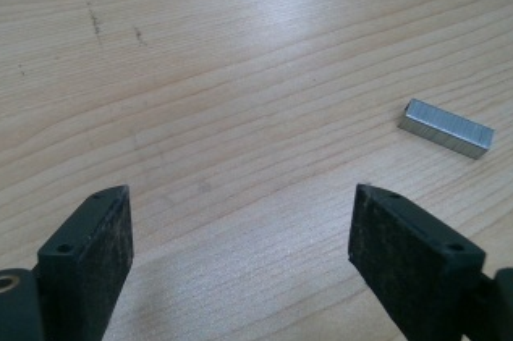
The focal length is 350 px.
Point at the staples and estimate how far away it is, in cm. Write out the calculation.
Location: (447, 128)
Edges: (440, 144), (452, 114)
Apparent span = √((452 - 440)² + (144 - 114)²) = 32 px
Actual span ≈ 1.4 cm
Depth = focal length · actual span / apparent span = 350 · 1.4 / 32 = 15.3 cm
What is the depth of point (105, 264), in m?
0.080
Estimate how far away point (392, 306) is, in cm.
8.2
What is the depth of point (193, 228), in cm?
13.9
